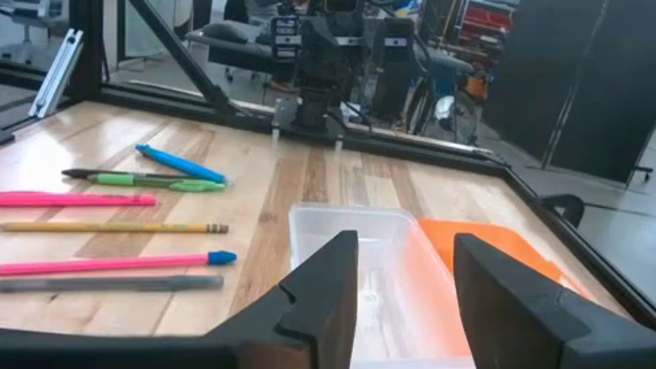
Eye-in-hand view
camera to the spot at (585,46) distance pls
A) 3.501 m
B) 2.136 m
A

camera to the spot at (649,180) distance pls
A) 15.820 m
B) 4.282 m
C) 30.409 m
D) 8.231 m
B

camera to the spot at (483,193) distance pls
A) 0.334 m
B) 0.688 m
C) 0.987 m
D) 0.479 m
B

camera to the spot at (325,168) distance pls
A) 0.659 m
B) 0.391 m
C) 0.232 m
A

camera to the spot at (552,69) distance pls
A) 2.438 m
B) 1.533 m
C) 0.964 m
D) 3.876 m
D

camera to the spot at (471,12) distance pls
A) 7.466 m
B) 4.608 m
B

